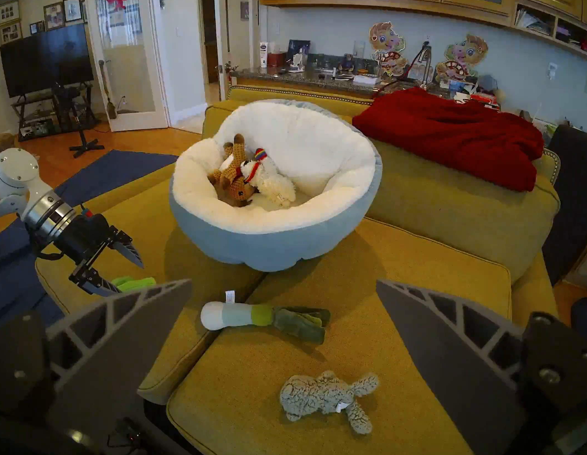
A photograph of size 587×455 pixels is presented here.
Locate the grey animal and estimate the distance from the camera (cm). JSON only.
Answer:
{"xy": [326, 395], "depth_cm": 39.1}

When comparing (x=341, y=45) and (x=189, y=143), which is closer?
(x=341, y=45)

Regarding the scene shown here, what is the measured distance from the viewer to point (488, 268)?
26.76 inches

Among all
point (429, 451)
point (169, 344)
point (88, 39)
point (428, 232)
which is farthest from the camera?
point (88, 39)

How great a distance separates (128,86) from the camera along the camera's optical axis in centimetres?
315.0

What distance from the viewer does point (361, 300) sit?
22.65 inches

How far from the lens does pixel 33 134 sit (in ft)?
10.582

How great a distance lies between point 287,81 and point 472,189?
137.5 cm

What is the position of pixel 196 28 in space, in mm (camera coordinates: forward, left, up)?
(3259, 1338, 2751)

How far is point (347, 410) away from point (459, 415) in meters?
0.411

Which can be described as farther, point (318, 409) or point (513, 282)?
point (513, 282)

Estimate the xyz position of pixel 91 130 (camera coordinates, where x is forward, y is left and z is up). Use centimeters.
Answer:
(337.3, 287.4, 136.6)

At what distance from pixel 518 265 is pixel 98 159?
3.486 m

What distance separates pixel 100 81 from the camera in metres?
2.909

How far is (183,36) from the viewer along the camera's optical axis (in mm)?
3129

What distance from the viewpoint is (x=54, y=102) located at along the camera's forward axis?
10.060ft

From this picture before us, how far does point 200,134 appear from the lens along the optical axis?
322.0 cm

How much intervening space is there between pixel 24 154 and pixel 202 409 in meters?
0.546
